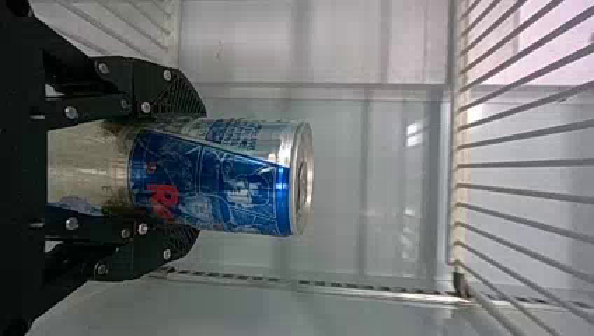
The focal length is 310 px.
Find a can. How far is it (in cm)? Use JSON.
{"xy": [215, 174], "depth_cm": 12.2}
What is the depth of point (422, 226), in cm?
29.6
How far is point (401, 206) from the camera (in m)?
0.299
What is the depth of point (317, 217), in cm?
30.4
